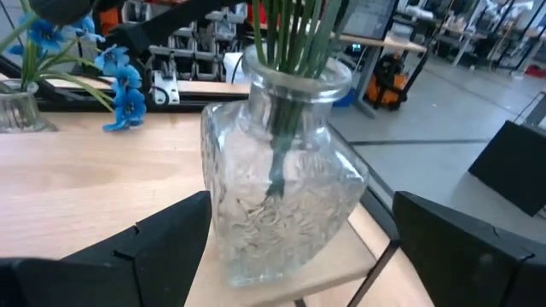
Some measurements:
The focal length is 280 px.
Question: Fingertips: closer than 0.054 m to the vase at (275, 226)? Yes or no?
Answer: yes

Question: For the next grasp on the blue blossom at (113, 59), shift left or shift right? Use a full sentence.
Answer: To line up with the blue blossom at (113, 59), the gripper must shift left.

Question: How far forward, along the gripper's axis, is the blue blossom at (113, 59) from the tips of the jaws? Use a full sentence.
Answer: The fingertips would come level with the blue blossom at (113, 59) after a forward move of 17.3 cm.

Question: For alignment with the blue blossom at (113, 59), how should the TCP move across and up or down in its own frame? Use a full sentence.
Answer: To line the gripper up with the blue blossom at (113, 59) in its own frame, it should move 16.0 cm left and 4.9 cm up.

